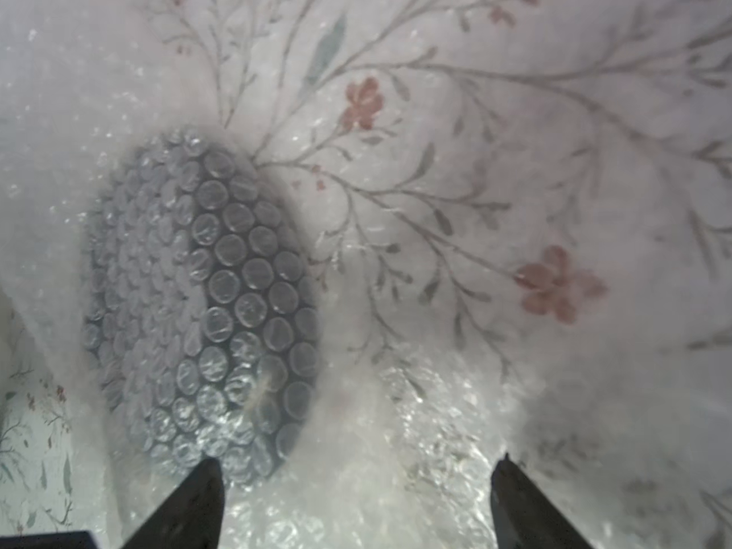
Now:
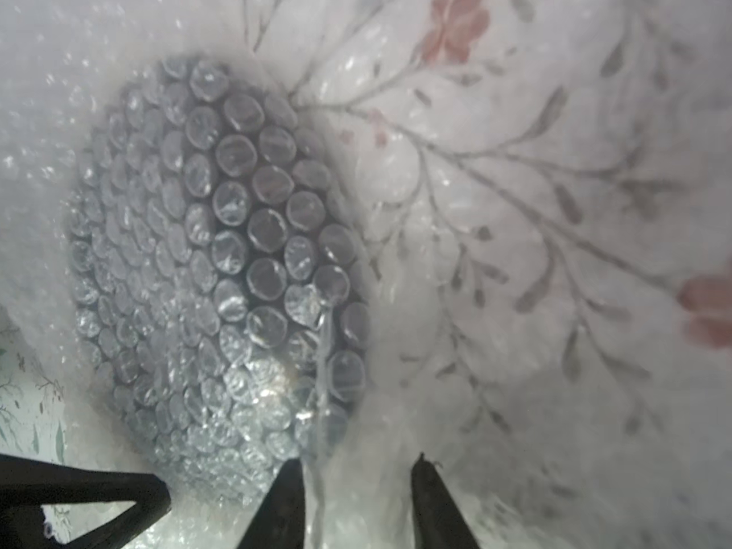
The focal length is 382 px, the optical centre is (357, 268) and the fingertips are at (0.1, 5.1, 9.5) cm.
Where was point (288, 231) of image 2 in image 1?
[248, 252]
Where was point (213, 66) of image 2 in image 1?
[198, 133]
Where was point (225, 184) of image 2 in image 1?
[203, 215]
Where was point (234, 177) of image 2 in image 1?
[210, 210]
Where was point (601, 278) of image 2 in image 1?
[470, 272]
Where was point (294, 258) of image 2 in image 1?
[254, 273]
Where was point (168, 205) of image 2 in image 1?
[162, 233]
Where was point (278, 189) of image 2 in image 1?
[242, 221]
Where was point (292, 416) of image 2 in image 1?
[262, 402]
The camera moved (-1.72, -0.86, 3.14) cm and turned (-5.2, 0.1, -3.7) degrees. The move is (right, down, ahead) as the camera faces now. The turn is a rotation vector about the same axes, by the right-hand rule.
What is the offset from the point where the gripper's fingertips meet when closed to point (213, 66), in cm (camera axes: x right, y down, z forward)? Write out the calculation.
Same point in image 1: (198, 133)
Lens distortion: small, but non-square pixels can throw off triangulation
Estimated depth ≈ 11.7 cm
Right of the camera ≈ -4.4 cm
Down from the camera ≈ -5.8 cm
Offset = (right, down, depth) - fingertips = (-4.4, -5.8, 11.7) - (0.1, 5.1, 9.5) = (-4.5, -10.9, 2.2) cm
Is that point where the fingertips would close? no
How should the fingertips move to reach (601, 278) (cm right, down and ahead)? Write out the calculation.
Same point in image 1: (470, 272)
Lens distortion: small
Without the rotation = (470, 272) rotated by (5.2, -0.1, 3.7) degrees = (470, 245)
Disparity in x = 470 - 601 = -131 px
Pixels from centre = 470 - 357 = 113 px
Depth = (focal length * move right - pixels from centre * move ahead) / disparity = (382 * (-1.72) - 113 * 3.14) / (-131) = (-657.04 - 354.82) / (-131) = -1011.86 / (-131) = 7.7 cm
Right of the camera = (x - centre x) * depth / focal length = (601 - 357) * 7.7 / 382 = 4.9 cm
Down from the camera = (y - centre y) * depth / focal length = (278 - 268) * 7.7 / 382 = 0.2 cm
Offset = (right, down, depth) - fingertips = (4.9, 0.2, 7.7) - (0.1, 5.1, 9.5) = (4.8, -4.9, -1.8) cm
Is that point where the fingertips would close? no
